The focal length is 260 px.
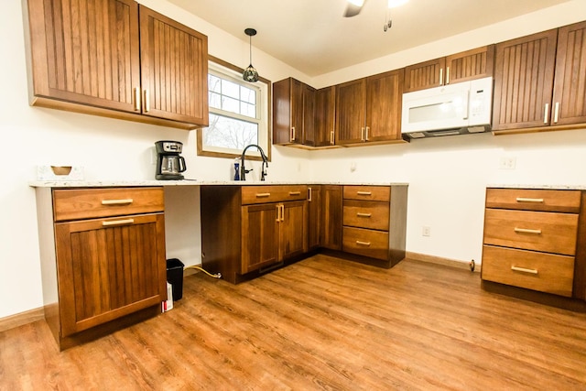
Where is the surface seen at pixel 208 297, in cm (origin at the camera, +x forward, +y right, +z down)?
(197, -65, 78)

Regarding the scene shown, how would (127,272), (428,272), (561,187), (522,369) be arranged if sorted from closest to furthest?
1. (522,369)
2. (127,272)
3. (561,187)
4. (428,272)

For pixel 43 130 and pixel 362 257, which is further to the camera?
pixel 362 257

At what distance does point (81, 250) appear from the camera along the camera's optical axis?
134 centimetres

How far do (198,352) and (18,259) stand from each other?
1307 millimetres

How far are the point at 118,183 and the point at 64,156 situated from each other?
2.20 ft

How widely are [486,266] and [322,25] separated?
2.59 m

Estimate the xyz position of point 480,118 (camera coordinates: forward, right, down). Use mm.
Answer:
(2248, 1634, -671)

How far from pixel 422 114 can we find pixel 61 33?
9.23 feet

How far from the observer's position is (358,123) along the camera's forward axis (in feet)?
9.95

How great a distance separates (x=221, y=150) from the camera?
2693 millimetres

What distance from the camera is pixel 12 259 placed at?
5.17 feet

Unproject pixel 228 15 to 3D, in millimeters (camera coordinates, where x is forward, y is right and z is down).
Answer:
(2367, -593, -1657)

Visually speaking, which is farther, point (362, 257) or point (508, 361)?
point (362, 257)

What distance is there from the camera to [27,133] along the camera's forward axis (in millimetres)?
1592

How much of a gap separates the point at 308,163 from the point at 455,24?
2.26 metres

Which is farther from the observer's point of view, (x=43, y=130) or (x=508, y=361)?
(x=43, y=130)

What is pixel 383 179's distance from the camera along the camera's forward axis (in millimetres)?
3219

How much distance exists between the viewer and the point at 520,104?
84.2 inches

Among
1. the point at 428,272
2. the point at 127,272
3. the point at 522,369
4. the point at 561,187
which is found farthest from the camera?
the point at 428,272

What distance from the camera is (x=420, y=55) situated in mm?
2879

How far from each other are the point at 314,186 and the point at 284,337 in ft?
5.85

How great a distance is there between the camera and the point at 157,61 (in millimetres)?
1849
